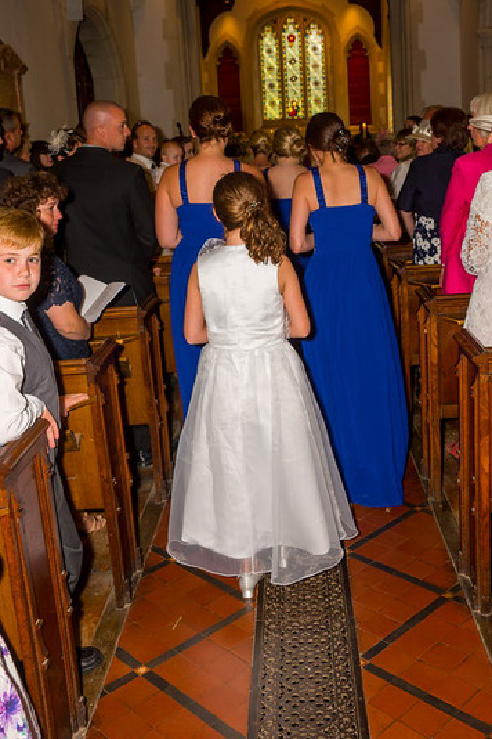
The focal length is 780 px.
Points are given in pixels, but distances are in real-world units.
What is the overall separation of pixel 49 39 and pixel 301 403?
6.19m

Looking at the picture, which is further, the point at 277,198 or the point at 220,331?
the point at 277,198

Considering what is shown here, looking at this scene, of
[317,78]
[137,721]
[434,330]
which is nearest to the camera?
[137,721]

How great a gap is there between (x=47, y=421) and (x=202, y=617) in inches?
46.7

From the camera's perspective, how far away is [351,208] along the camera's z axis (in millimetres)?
3447

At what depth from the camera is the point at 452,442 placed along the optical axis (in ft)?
14.5

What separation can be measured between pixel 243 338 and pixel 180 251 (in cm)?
110

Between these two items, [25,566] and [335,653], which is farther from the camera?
[335,653]

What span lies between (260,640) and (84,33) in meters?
8.98

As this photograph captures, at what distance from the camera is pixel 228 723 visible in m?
2.58

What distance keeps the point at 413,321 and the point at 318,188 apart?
4.15 feet

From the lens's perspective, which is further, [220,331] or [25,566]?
[220,331]

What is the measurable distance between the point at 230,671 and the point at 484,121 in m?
2.06

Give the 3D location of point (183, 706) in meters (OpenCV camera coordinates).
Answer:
(-0.20, 1.08, 2.68)

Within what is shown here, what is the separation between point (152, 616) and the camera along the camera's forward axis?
3.16 m

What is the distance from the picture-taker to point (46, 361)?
247cm

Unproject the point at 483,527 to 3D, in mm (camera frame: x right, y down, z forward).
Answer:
(864, 572, 2875)

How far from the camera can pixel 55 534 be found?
247 cm

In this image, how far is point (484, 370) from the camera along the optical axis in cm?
261

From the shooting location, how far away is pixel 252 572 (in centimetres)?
314

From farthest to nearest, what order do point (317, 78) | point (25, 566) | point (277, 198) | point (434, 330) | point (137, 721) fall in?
point (317, 78) > point (277, 198) > point (434, 330) > point (137, 721) > point (25, 566)

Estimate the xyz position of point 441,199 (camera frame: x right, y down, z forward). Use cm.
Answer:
(108, -94, 423)

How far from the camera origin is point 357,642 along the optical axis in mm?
2885
